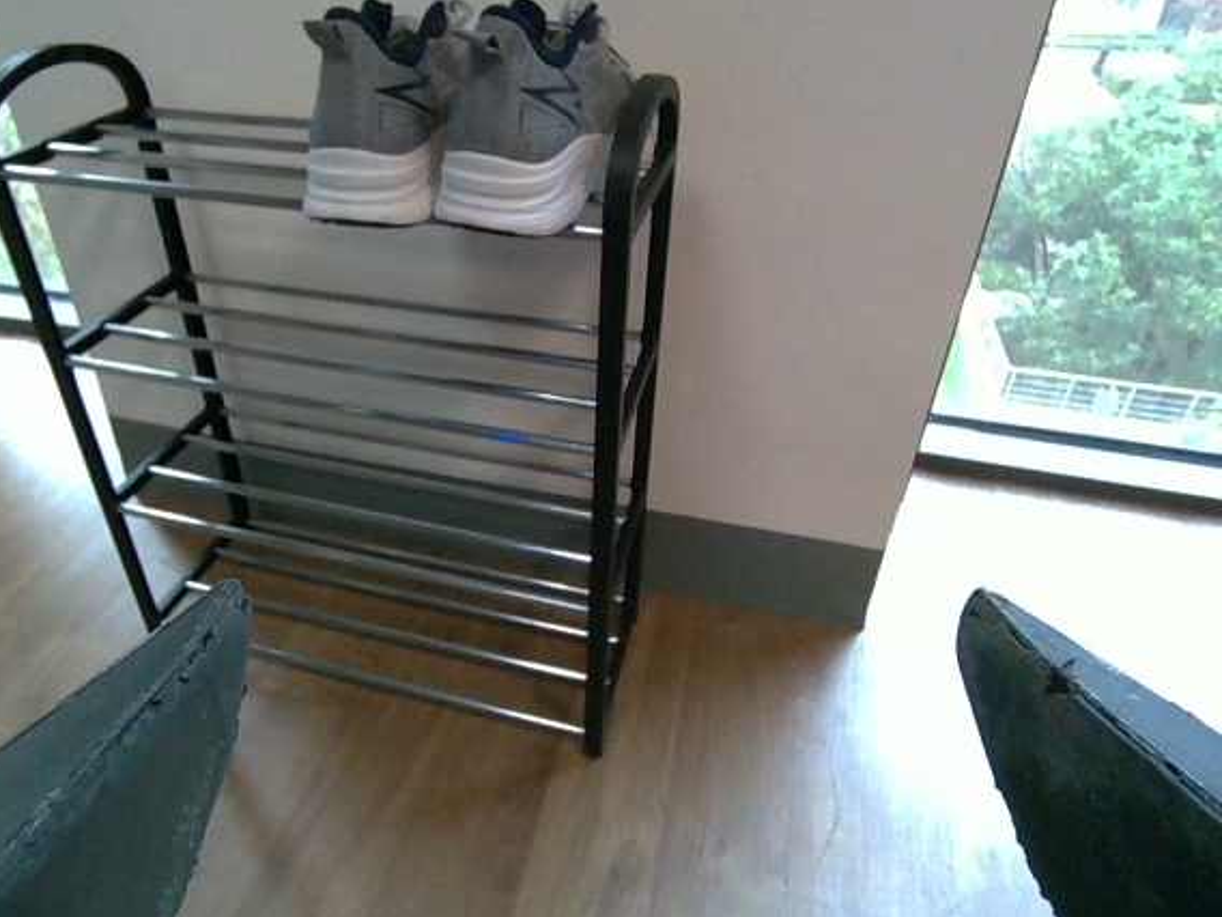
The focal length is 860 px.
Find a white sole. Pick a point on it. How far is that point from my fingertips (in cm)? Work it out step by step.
Where the fingertips would meet: pixel (601, 611), depth ≈ 10.0 cm
White sole: pixel (353, 184), depth ≈ 54.8 cm
Forward = object depth - fingertip depth = 54.8 - 10.0 = 44.8 cm
Right of the fingertips ≈ -12.3 cm
Down from the fingertips ≈ -17.3 cm
Total distance = √(forward² + right² + down²) = √(44.8² + (-12.3)² + (-17.3)²) = 49.6 cm
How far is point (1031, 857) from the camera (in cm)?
8.7
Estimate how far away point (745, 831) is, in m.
0.73
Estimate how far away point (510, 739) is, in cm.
81.4
